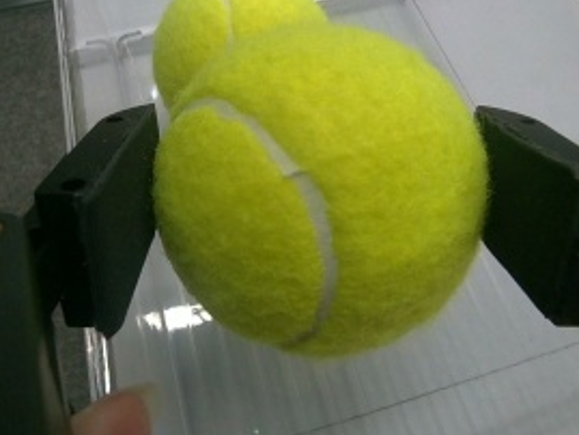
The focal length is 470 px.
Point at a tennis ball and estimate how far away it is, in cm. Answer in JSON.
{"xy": [319, 164], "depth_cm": 7.9}
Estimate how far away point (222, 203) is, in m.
0.085
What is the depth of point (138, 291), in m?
0.165
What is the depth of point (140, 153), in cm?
9.7
